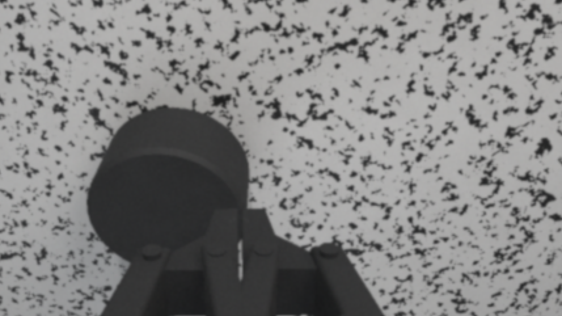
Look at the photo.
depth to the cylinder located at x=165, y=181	16 centimetres
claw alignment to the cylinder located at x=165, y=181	left: 2 centimetres and up: 1 centimetre
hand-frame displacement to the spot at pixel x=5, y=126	left: 8 centimetres, up: 1 centimetre and forward: 4 centimetres
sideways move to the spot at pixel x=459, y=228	right: 8 centimetres
